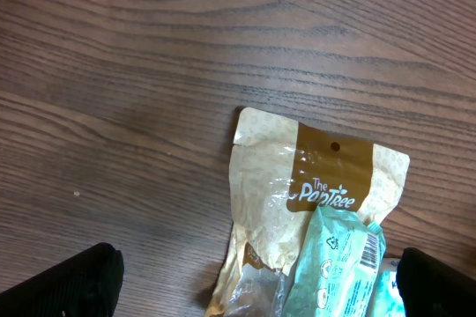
lateral offset of the cream-and-brown snack bag @ (x=302, y=167) from the gripper fingers in cm?
Answer:
right by 3.2 cm
quick check: the teal packet @ (x=343, y=250) left or right of the tool tip
Answer:
right
